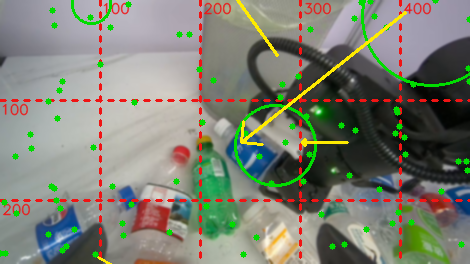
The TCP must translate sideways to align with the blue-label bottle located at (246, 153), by 6.0 cm right.
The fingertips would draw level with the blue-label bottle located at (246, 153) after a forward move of 23.5 cm.
